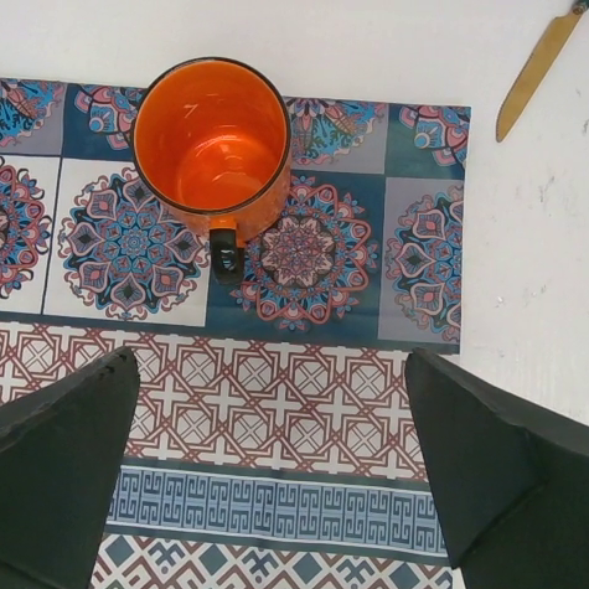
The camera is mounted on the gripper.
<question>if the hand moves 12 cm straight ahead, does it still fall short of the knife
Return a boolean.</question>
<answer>true</answer>
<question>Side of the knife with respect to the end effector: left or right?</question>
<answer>Aligning the TCP with the knife requires a shift to the right.</answer>
